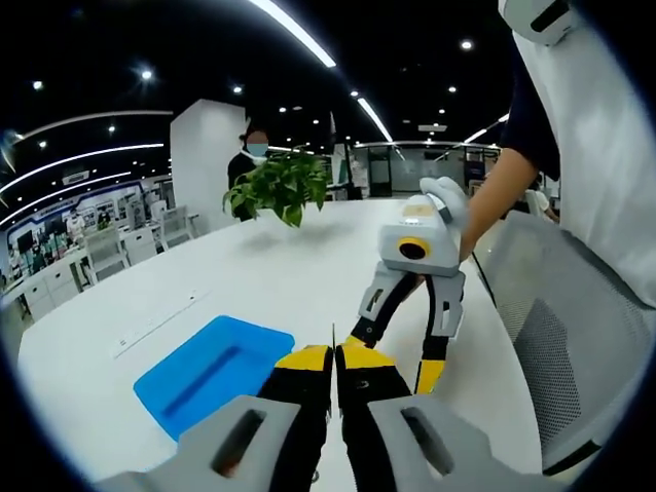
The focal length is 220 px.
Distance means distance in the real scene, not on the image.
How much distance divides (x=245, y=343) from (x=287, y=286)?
202mm

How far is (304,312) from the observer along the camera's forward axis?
1.149 ft

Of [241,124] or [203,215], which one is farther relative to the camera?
[241,124]

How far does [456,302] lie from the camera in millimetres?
168

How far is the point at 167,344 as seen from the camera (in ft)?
0.83

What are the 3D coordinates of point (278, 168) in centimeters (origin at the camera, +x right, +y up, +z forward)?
(-17.7, 27.3, 72.1)

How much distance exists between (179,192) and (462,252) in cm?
393.9

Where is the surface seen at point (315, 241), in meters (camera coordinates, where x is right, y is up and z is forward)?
(-0.044, 0.014, 0.749)

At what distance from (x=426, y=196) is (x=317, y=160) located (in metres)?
0.67

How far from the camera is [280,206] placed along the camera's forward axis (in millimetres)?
697

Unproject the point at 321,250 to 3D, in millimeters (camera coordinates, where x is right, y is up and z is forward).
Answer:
(-20, -12, 657)

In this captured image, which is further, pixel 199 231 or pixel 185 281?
pixel 199 231

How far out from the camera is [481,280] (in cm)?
37.2

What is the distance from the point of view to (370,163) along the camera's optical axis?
17.619 ft

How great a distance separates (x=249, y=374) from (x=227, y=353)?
0.168 ft

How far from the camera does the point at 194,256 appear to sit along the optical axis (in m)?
0.71

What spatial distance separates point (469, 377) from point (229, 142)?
12.655 ft

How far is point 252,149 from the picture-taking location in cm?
166.1

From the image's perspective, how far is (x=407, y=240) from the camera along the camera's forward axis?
0.17 metres

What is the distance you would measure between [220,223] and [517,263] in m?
3.32

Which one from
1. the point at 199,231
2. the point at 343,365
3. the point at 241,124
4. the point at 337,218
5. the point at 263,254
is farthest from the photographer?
the point at 241,124

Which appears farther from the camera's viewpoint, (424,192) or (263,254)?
(263,254)

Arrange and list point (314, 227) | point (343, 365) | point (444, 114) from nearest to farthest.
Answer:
point (343, 365), point (314, 227), point (444, 114)
